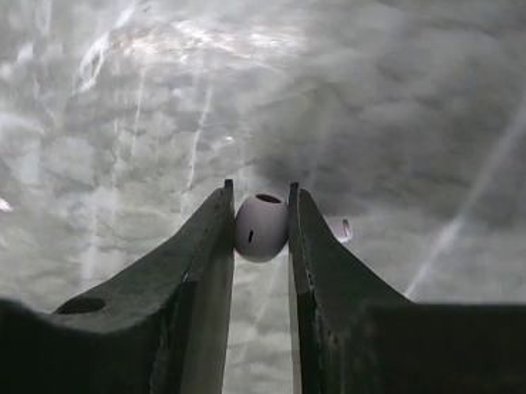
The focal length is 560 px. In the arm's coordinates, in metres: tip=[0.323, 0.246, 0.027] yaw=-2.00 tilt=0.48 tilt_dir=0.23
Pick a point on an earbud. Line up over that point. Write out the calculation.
Earbud: at (260, 226)
Going straight down, the gripper lands at: (261, 200)
Offset right in the picture ≈ 0.003 m
Offset up in the picture ≈ -0.001 m
Picture right, in the arm's axes = (cos(yaw), sin(yaw)) = (cos(-2.00), sin(-2.00)) = (-0.416, -0.909)
Picture up, in the arm's axes = (-sin(yaw), cos(yaw)) = (0.909, -0.416)
Move = offset right × picture right + offset up × picture up = 0.003 × (-0.416, -0.909) + (-0.001) × (0.909, -0.416) = (-0.002, -0.002) m
Target = tip + move = (0.323, 0.246) + (-0.002, -0.002) = (0.321, 0.244) m
Length of the move = √((-0.002)² + (-0.002)²) = 0.003 m
Lined up to begin with (within 0.02 m)? 0.003 < 0.02, so yes
